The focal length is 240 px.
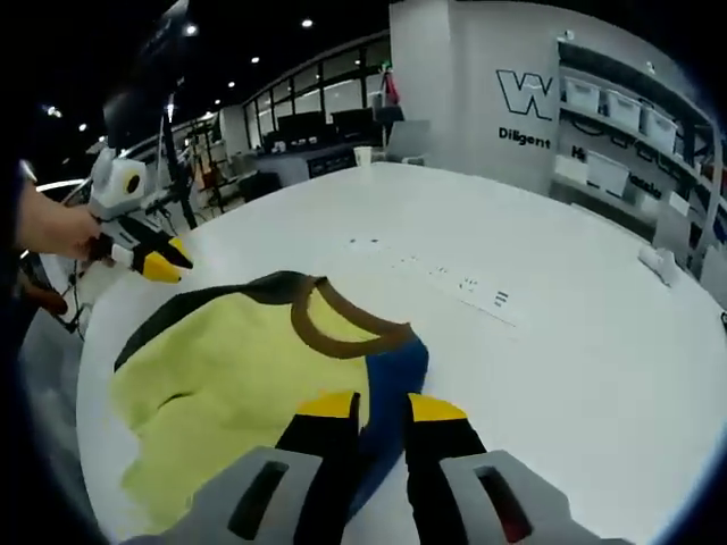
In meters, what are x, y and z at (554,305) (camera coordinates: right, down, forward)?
(0.214, 0.026, 0.231)

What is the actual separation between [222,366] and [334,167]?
89.45 inches

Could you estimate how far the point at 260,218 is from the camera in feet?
1.640

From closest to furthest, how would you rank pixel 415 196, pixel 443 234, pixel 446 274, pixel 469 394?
1. pixel 469 394
2. pixel 446 274
3. pixel 443 234
4. pixel 415 196

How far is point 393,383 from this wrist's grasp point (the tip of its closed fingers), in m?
0.035

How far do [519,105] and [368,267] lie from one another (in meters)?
2.388

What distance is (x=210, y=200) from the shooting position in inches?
135.09

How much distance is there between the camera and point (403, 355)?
177 millimetres

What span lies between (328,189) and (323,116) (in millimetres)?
2567

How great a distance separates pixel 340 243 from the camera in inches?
14.42

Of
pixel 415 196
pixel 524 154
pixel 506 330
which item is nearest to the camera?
pixel 506 330

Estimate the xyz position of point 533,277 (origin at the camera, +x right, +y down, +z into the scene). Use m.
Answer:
(0.211, -0.009, 0.276)

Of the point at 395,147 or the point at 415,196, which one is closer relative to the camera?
the point at 415,196

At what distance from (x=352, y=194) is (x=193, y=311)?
0.468 meters

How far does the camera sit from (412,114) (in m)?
1.964

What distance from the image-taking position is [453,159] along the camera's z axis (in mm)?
2069

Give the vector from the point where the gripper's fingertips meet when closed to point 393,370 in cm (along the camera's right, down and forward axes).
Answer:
(0.1, 0.7, 4.0)

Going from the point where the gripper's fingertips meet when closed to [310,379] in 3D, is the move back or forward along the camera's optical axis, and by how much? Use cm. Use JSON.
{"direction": "forward", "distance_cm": 5.1}

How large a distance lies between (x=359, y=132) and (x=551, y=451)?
305.8 cm

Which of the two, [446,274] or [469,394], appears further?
[446,274]

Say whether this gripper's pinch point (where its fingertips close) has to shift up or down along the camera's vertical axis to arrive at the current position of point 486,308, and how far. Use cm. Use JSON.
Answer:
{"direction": "up", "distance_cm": 3.0}

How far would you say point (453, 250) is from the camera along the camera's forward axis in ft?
1.098

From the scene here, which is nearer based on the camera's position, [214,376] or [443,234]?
[214,376]

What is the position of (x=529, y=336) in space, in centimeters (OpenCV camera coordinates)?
(15.4, 5.2, 20.3)

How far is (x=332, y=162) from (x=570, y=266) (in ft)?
7.276

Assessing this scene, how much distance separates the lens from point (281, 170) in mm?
2146

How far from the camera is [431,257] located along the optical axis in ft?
1.061
